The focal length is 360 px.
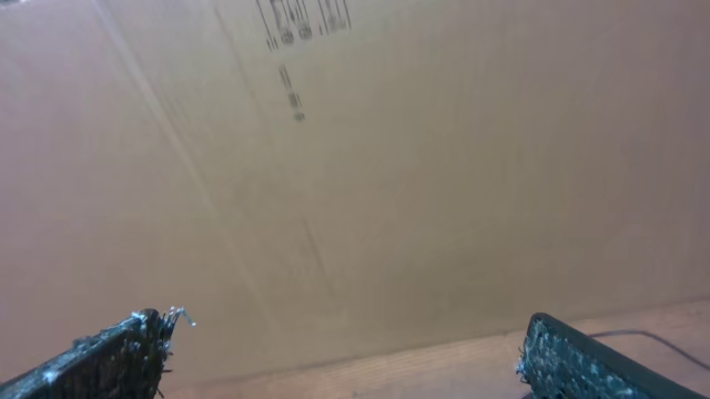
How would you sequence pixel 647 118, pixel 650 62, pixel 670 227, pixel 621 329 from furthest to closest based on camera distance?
pixel 621 329 → pixel 670 227 → pixel 647 118 → pixel 650 62

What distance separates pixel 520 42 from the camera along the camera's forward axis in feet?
1.47

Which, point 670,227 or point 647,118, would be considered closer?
point 647,118

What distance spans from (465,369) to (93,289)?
71.4 centimetres

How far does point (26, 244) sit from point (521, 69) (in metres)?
0.84

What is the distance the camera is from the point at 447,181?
0.55m

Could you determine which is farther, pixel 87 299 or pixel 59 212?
pixel 87 299

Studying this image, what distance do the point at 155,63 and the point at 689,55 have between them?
0.69m

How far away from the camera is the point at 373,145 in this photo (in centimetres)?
52.3

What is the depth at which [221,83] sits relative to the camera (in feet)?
1.59

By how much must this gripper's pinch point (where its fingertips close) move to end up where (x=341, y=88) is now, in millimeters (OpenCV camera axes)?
(-14, -182, 389)

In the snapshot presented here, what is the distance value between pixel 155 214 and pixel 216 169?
143 mm

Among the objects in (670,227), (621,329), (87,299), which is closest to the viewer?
(670,227)

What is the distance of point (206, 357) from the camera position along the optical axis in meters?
0.76

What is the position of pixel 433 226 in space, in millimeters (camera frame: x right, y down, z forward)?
(133, 47, 591)

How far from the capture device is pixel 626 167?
53.1cm

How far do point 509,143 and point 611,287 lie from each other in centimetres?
37.1

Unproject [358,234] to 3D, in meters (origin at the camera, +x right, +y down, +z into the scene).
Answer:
(0.011, 0.061, 0.601)

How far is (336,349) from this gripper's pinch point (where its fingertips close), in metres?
0.71

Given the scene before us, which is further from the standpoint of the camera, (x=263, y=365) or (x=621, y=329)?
(x=263, y=365)

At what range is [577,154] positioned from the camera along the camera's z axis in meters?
0.52

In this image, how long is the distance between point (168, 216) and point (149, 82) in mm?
217

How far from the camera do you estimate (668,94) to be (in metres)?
0.48

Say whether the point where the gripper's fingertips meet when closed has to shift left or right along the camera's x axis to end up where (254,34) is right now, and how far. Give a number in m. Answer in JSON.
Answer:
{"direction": "left", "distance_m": 0.123}

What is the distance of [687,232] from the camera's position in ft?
1.93

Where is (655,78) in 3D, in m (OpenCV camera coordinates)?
(0.397, -0.157, 0.467)

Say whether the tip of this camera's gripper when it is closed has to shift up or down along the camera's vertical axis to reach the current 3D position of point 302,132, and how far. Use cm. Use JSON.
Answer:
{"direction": "up", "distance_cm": 12.8}
